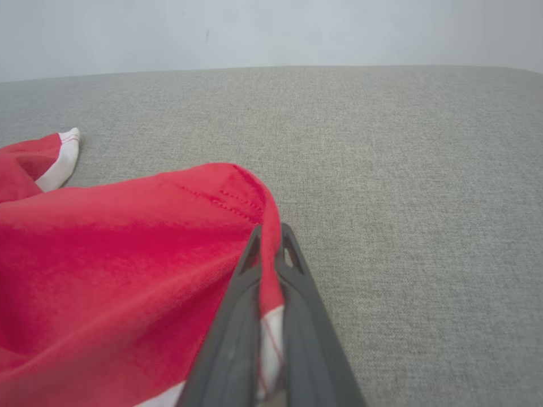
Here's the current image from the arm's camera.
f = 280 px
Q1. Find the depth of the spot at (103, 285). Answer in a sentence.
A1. The depth of the spot at (103, 285) is 131 millimetres.

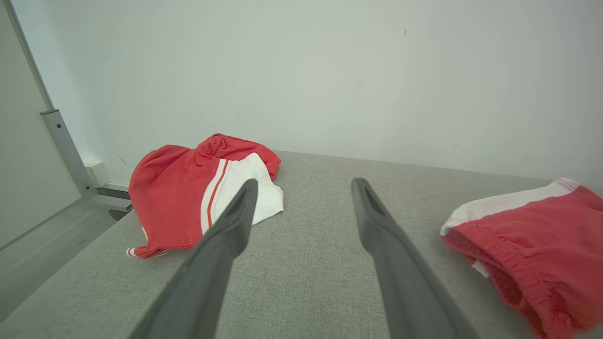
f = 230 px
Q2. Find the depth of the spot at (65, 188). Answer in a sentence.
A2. The depth of the spot at (65, 188) is 683 millimetres.

